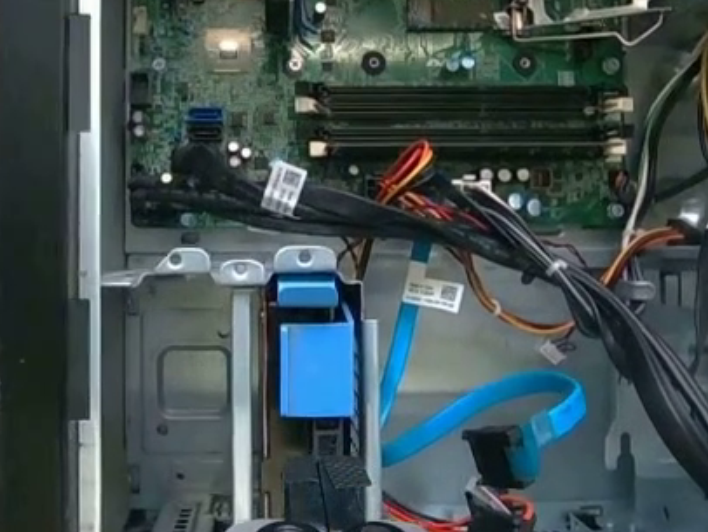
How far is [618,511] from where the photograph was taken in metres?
0.371

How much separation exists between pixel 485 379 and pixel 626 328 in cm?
10.6

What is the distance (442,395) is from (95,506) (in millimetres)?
216

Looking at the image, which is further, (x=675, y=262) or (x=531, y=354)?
(x=531, y=354)

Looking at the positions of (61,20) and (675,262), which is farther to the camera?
(675,262)

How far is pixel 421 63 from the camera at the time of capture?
342mm

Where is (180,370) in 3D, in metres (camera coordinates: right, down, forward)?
(-0.087, 0.052, 0.343)

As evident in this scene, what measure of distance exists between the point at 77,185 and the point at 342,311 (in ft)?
0.272

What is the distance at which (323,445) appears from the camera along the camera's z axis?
0.663 feet

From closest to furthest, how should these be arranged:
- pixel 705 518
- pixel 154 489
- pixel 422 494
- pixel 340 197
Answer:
1. pixel 340 197
2. pixel 705 518
3. pixel 154 489
4. pixel 422 494

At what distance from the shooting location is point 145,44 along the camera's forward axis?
323mm

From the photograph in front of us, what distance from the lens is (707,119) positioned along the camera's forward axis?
0.336 meters

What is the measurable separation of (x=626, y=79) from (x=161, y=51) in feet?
0.775

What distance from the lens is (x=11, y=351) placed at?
16.9 cm

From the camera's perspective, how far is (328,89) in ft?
1.069

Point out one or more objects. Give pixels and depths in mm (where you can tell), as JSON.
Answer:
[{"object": "blue data cable", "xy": [478, 400]}, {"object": "disk", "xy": [314, 365], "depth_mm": 197}]

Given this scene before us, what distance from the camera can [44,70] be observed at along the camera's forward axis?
0.169 metres

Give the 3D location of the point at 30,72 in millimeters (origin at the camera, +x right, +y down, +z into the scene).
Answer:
(-84, -50, 168)
